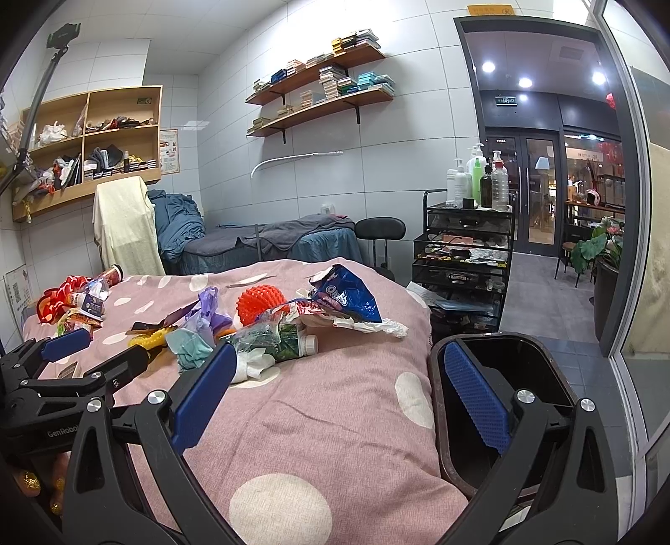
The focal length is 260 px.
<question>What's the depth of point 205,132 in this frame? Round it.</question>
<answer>247cm</answer>
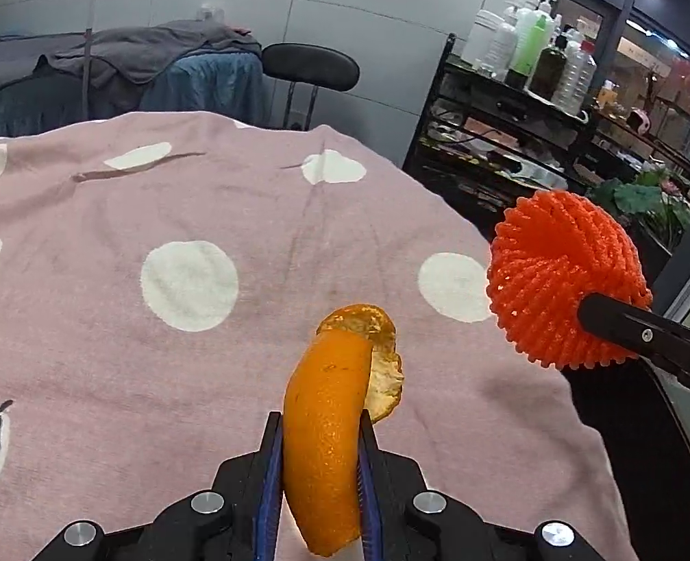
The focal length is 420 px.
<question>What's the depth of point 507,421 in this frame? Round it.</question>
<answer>21cm</answer>
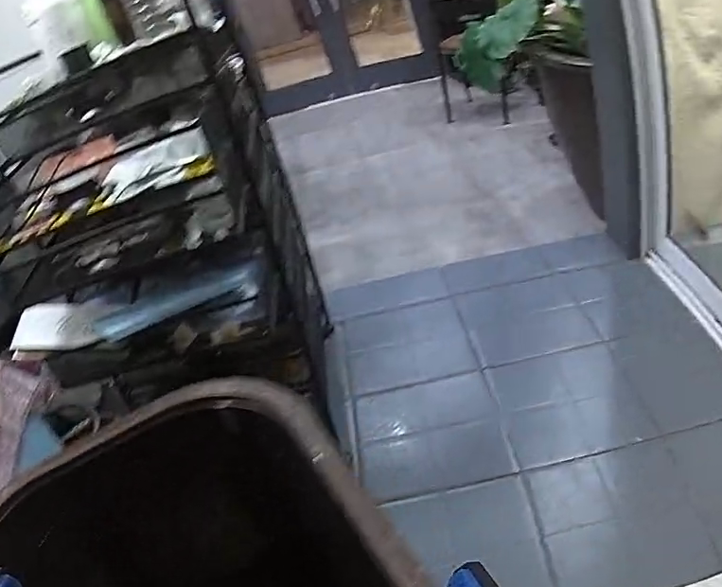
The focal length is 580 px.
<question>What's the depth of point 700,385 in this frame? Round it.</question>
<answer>107cm</answer>
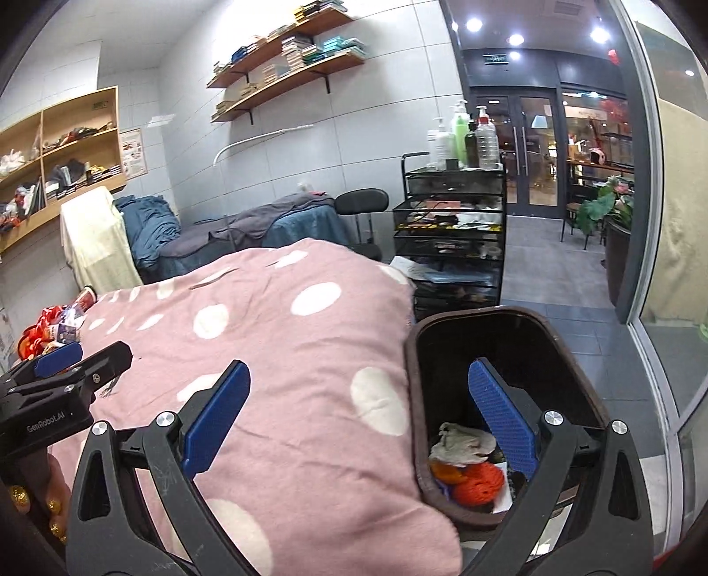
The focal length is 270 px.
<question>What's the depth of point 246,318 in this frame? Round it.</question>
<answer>40cm</answer>
